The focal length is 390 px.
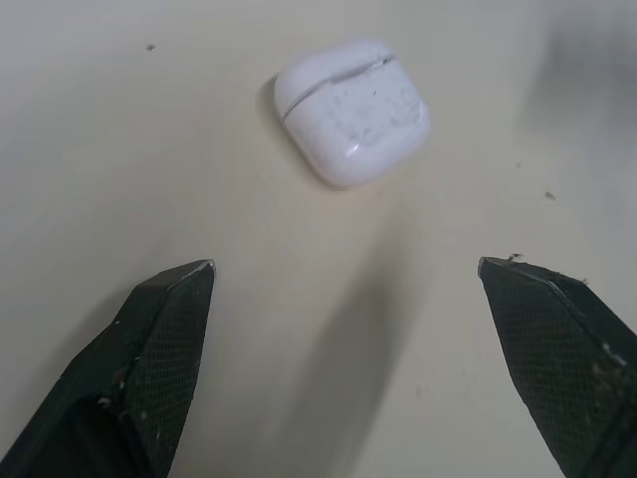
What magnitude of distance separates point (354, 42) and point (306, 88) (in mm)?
34

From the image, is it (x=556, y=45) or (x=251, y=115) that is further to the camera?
(x=556, y=45)

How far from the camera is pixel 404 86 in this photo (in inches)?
5.40

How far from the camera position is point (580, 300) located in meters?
0.07

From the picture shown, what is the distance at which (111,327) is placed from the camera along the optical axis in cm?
6.5

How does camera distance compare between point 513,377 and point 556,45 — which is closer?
point 513,377

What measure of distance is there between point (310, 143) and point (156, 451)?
91 mm

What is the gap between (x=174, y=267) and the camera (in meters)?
0.09

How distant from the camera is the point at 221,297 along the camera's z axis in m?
0.11

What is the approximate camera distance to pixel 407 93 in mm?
136

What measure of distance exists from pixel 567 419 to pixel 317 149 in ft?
0.30

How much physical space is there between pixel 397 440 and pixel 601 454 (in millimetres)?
63

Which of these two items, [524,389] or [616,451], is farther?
[524,389]

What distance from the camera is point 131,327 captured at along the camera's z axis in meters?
0.07

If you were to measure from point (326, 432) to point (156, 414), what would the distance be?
57mm

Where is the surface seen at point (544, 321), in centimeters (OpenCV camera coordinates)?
(4.2, 1.5, 7.2)

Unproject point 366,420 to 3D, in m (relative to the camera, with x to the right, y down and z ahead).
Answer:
(0.014, 0.052, 0.111)

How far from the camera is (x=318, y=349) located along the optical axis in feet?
0.37

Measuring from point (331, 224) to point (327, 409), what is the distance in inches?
2.23

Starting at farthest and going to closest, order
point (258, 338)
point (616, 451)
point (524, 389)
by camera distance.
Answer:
point (258, 338)
point (524, 389)
point (616, 451)

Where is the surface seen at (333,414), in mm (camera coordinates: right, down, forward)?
(5, 50, 111)

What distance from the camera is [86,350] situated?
0.06 m

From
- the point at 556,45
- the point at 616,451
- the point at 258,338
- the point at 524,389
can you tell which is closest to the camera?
the point at 616,451
